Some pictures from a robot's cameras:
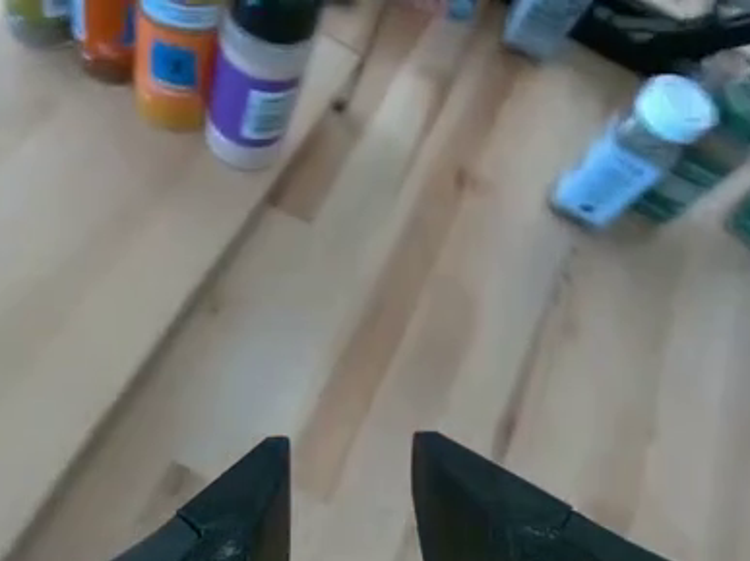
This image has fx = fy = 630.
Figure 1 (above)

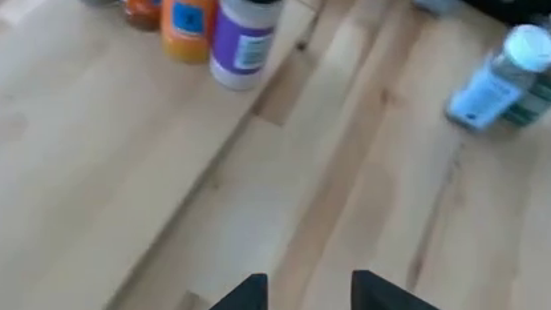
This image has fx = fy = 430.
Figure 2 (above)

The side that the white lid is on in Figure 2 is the right.
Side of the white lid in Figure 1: right.
